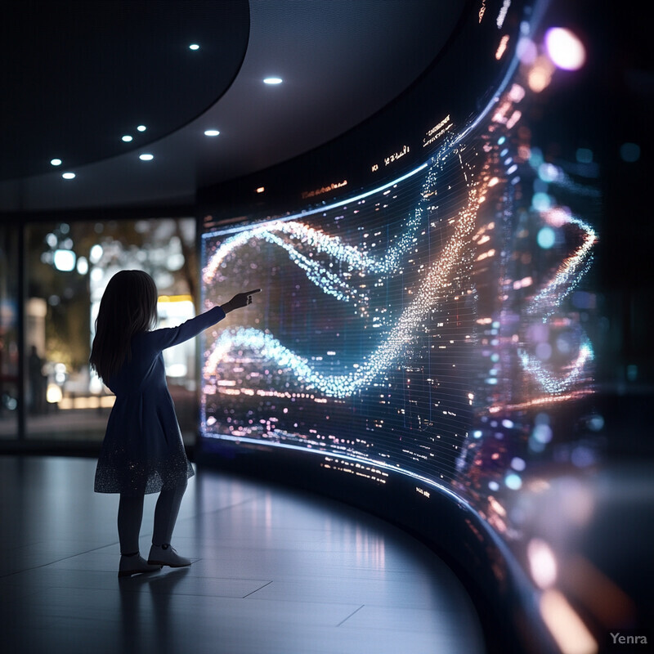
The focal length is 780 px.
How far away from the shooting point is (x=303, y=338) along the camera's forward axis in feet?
19.1

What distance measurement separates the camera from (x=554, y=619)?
2.03 meters

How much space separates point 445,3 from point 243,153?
2.96 meters

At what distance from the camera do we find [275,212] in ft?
20.7

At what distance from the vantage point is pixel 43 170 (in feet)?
22.2

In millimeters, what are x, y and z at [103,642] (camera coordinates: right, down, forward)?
(-758, 1069, 2629)

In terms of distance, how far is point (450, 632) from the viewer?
2.72m

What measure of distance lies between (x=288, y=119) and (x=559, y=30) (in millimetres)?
3372

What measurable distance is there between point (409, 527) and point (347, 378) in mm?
1193

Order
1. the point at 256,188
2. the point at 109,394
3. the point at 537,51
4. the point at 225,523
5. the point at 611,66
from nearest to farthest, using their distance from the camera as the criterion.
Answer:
the point at 611,66 → the point at 537,51 → the point at 225,523 → the point at 256,188 → the point at 109,394

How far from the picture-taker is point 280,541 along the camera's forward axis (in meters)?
4.16

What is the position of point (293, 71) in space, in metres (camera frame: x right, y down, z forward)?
(-0.19, -1.45, 4.39)

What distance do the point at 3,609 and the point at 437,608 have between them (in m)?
1.68

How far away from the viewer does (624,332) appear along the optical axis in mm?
1737

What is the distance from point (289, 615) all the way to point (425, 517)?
132cm

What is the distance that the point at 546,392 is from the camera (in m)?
2.13

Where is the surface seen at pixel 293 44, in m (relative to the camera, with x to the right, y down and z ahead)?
(-0.18, -1.46, 4.02)

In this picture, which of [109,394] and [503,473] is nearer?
[503,473]

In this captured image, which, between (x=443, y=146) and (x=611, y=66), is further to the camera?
(x=443, y=146)

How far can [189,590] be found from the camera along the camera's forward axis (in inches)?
128

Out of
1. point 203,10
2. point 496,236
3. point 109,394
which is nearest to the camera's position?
point 496,236

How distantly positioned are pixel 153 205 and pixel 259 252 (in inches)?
97.9

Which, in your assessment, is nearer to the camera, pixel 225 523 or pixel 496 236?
pixel 496 236
